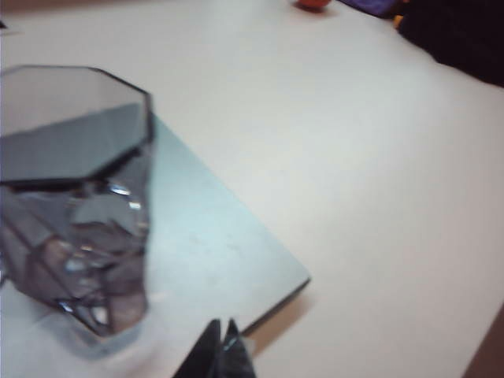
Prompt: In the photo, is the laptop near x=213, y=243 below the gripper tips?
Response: No.

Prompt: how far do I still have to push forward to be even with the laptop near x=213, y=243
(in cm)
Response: Roughly 12.6 centimetres.

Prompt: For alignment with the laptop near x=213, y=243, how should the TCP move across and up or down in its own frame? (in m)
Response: Left 0.022 metres / down 0.068 metres.

